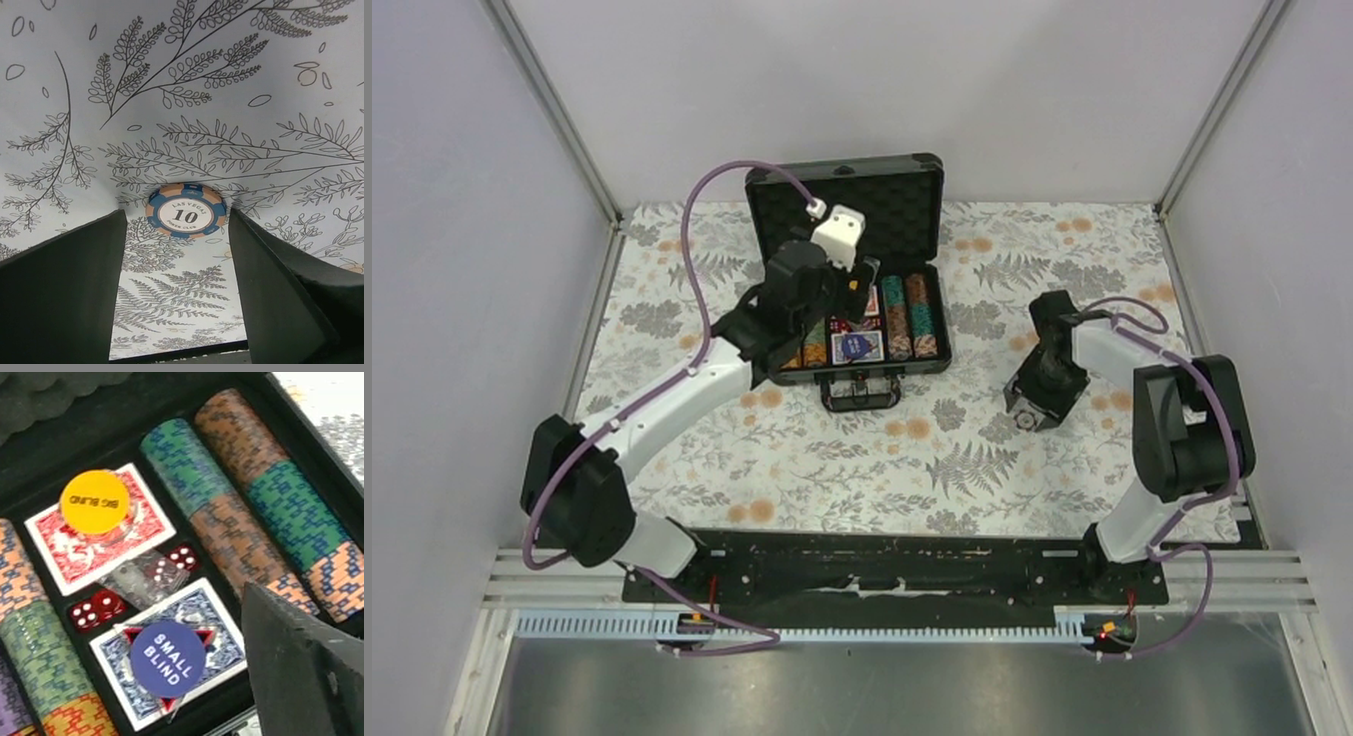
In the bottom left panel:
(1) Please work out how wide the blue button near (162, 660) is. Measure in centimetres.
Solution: My estimate is 4.5cm.
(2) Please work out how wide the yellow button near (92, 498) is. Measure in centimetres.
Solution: My estimate is 5.0cm.
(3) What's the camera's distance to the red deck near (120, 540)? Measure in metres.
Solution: Its depth is about 0.366m.
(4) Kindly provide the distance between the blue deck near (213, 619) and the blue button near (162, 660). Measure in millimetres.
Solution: It comes to 45mm.
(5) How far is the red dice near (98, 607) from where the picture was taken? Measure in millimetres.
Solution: The red dice near (98, 607) sits about 356mm away.
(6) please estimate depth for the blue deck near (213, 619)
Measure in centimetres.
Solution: 34.2cm, roughly.
